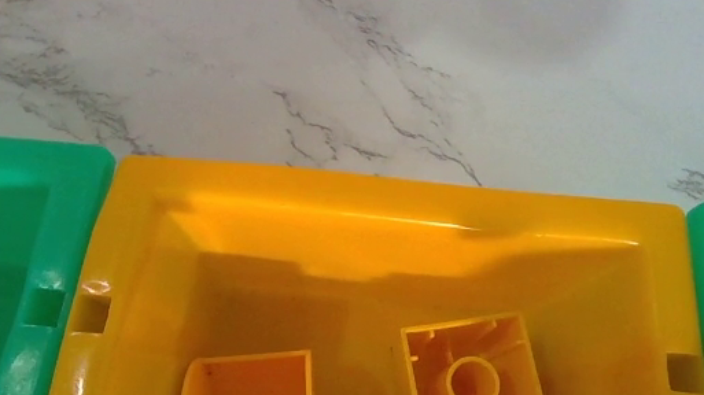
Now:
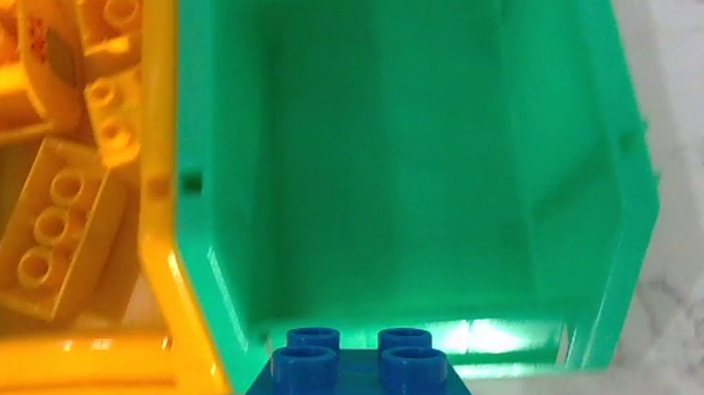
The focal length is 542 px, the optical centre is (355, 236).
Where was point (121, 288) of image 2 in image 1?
out of view
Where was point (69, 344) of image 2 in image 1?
out of view
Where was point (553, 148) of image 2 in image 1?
out of view
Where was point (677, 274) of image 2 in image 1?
out of view
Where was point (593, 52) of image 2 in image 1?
out of view
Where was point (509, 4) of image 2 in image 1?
out of view
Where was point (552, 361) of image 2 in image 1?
out of view
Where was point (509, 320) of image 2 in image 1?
out of view
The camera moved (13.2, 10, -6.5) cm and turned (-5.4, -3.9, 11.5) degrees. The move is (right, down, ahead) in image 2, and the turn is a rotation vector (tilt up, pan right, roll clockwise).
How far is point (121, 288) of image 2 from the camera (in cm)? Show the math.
Match in image 1: out of view, so can't triangulate
Estimated depth ≈ 21.6 cm
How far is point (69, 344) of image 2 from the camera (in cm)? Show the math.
Match in image 1: out of view, so can't triangulate
Estimated depth ≈ 16.8 cm
